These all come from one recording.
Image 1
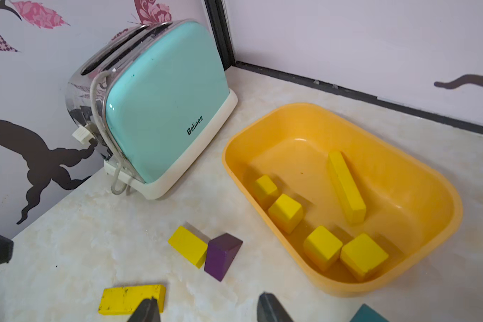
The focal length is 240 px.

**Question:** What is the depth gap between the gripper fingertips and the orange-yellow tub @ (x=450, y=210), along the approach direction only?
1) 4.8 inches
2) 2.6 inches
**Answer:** 1)

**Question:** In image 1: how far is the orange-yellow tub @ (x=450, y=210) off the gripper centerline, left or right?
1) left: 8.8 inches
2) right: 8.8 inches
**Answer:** 2)

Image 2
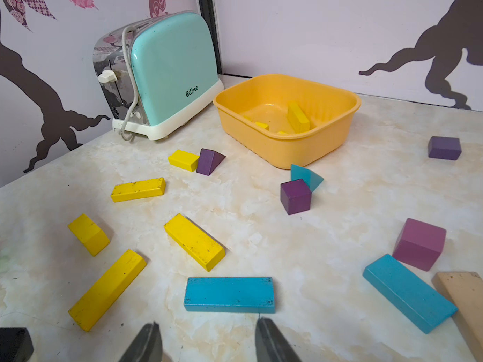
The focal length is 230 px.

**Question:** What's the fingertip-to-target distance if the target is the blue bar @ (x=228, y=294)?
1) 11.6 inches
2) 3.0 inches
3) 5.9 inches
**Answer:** 3)

